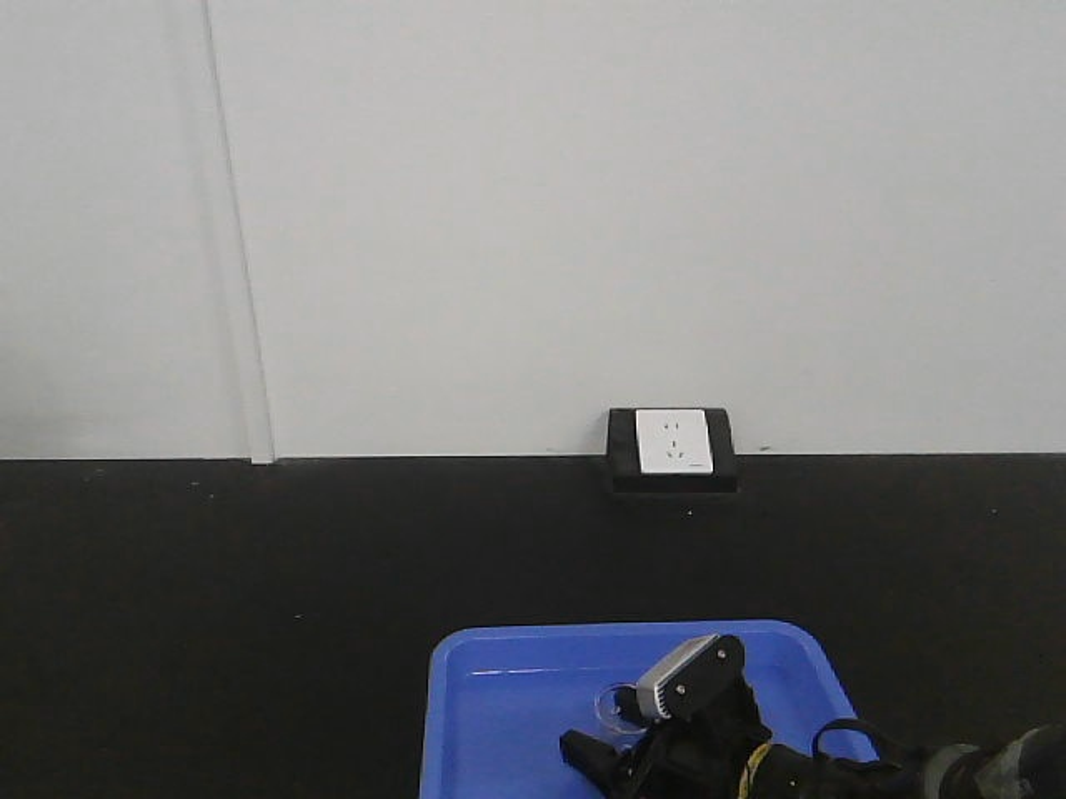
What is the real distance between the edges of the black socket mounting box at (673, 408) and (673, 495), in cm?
11.0
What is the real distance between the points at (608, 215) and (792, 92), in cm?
23.2
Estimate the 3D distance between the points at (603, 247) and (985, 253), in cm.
44.3
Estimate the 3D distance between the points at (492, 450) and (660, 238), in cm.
33.8
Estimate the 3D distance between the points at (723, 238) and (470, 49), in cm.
34.6
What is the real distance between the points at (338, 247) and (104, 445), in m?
0.415
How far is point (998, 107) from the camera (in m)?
0.879
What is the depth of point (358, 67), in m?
0.857
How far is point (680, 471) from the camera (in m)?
0.960
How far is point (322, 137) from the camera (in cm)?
88.4
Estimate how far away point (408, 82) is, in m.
0.861
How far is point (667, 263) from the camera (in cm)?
94.6
